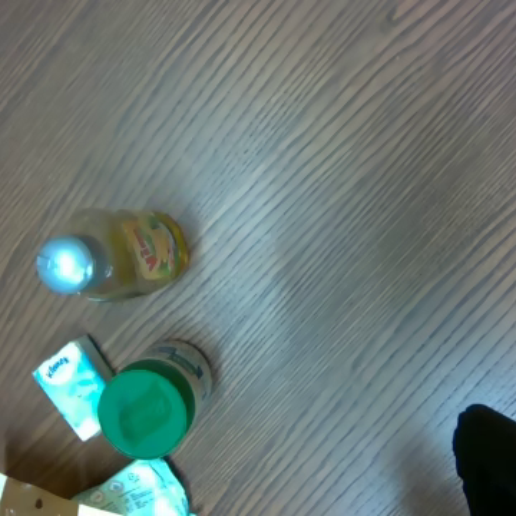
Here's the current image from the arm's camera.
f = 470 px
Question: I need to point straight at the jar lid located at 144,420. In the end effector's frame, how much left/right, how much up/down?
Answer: 0.064 m left, then 0.168 m down

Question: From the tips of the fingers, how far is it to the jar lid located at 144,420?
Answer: 0.251 m

